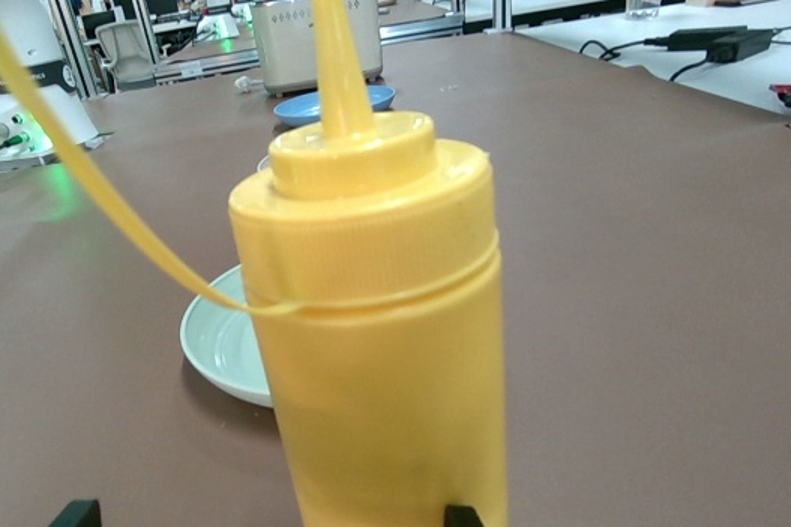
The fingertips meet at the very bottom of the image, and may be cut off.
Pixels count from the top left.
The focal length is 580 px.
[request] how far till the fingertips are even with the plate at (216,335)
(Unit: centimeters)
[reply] about 22.7 centimeters
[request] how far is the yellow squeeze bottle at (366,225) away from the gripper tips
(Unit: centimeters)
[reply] about 9.7 centimeters
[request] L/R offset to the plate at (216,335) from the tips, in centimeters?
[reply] 5.3 centimeters to the left
